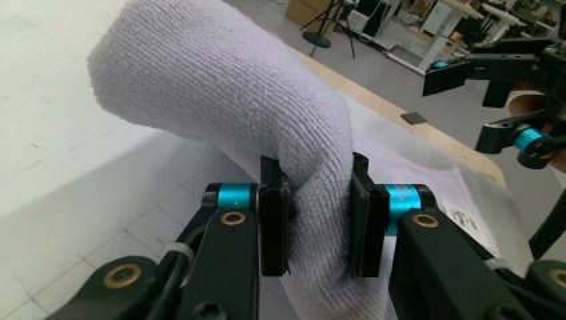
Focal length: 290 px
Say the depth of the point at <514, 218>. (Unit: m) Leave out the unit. 0.273
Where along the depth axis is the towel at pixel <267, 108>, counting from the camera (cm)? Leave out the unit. 8.4
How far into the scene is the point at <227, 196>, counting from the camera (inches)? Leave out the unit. 3.2
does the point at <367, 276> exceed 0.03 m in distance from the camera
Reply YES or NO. YES
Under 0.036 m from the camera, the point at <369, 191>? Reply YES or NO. NO
